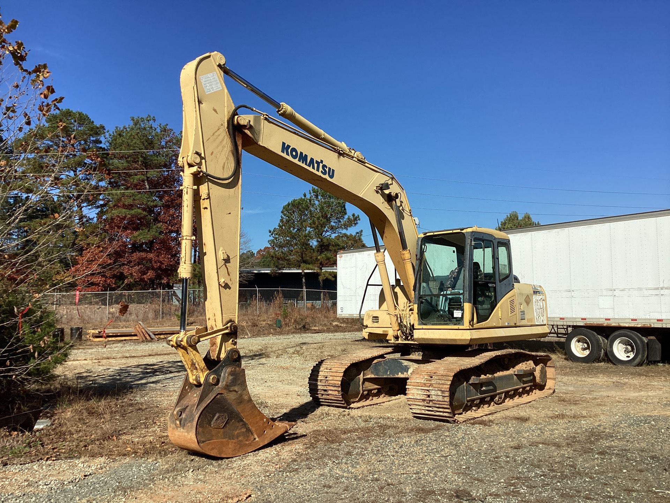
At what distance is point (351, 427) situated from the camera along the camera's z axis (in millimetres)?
7492

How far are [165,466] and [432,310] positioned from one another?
469 cm

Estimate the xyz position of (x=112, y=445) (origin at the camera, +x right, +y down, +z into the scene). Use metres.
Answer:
(-2.70, 2.35, 6.57)

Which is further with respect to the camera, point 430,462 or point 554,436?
point 554,436

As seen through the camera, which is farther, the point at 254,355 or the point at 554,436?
the point at 254,355

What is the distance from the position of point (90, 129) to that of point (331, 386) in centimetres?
3195

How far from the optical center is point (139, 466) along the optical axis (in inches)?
227

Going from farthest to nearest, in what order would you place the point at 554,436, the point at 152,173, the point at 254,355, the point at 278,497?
the point at 152,173
the point at 254,355
the point at 554,436
the point at 278,497

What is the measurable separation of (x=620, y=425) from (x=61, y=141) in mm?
8430

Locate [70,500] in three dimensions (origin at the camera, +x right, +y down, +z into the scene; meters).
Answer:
(-2.37, 2.23, 4.86)

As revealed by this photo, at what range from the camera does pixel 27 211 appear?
6.91m

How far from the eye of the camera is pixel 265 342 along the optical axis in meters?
21.2

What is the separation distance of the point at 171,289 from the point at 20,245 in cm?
2906

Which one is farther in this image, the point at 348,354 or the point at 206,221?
the point at 348,354

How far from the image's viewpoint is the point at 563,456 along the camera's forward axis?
6062 millimetres

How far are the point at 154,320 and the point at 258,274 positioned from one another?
18605 millimetres

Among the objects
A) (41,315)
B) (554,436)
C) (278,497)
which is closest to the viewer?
(278,497)

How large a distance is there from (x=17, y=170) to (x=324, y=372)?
521cm

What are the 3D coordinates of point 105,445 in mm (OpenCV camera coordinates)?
(-2781, 2349, 6578)

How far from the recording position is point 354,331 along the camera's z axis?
28016mm

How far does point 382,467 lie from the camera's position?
5727mm

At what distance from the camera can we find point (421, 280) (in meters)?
8.84

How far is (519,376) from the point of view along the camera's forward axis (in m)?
9.48
